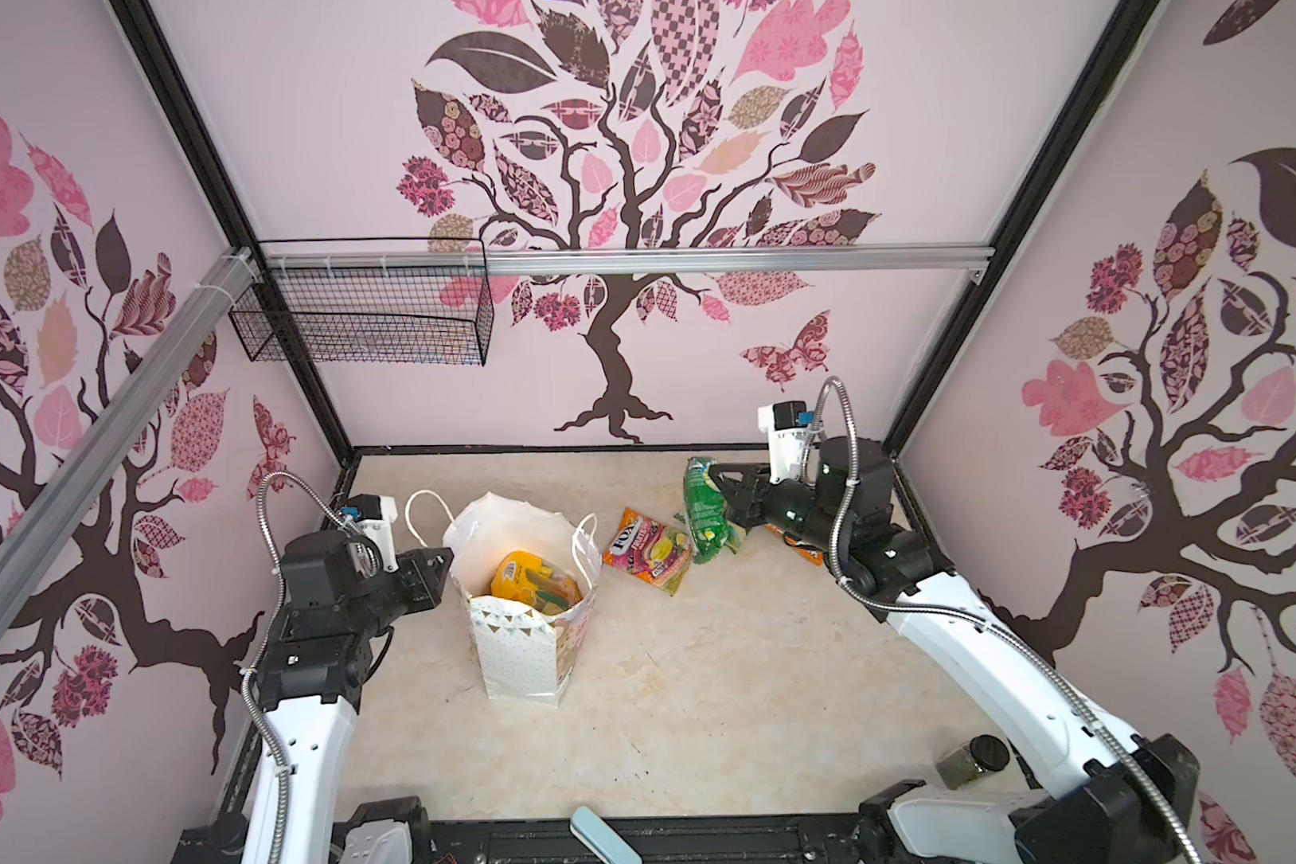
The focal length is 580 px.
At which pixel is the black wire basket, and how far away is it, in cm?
(429, 299), 96.8 cm
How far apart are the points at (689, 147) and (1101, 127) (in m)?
0.547
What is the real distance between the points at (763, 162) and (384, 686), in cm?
98.1
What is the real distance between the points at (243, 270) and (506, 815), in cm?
87.8
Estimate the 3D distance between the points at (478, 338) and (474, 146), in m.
0.266
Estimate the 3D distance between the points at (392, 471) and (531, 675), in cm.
61.7
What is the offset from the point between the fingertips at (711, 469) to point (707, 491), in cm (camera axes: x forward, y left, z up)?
-0.1, 0.5, -2.9
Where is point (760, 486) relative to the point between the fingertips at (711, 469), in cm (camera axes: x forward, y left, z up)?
-9.8, -3.6, -2.4
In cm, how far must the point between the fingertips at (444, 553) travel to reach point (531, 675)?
20.8
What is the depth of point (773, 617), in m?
0.986
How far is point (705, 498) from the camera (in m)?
0.747
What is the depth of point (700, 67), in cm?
75.7
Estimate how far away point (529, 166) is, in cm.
84.4
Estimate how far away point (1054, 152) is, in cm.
81.0
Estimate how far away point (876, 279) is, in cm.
101.5
